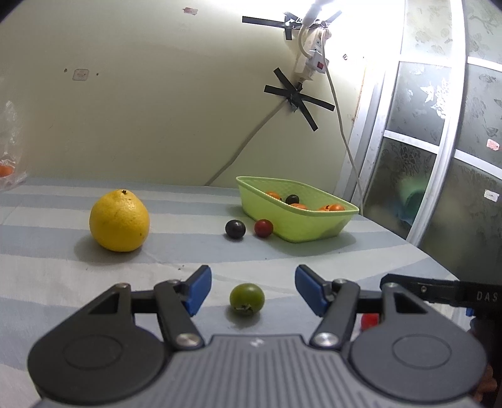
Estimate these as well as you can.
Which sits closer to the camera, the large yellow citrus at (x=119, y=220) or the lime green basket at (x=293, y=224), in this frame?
the large yellow citrus

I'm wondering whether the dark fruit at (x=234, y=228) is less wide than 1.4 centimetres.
no

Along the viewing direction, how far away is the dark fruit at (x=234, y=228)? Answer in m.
approximately 0.299 metres

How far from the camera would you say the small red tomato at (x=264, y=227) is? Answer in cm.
approximately 32.1 centimetres

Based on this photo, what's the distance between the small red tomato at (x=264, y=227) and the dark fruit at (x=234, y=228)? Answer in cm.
approximately 4.4 centimetres

